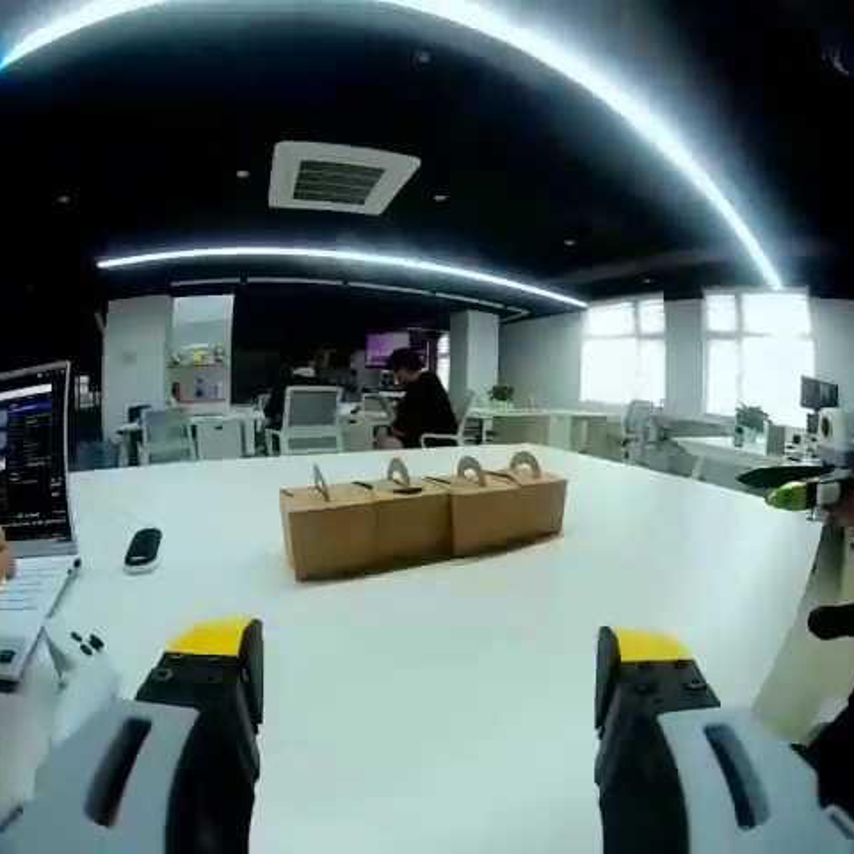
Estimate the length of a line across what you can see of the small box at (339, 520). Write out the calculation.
True size ≈ 10.1 cm
Edges: (284, 527), (376, 516)
Size in pixels = √((376 - 284)² + (527 - 516)²) = 93 px
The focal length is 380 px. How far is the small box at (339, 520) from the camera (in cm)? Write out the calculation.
Distance from the camera = focal length × true size / size in pixels = 380 × 10.1 / 93 = 41.3 cm
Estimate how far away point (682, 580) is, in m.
0.357
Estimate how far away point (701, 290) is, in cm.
351.0
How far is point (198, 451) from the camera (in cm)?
274.9
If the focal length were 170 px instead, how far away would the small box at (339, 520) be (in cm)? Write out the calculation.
Distance from the camera = focal length × true size / size in pixels = 170 × 10.1 / 93 = 18.5 cm
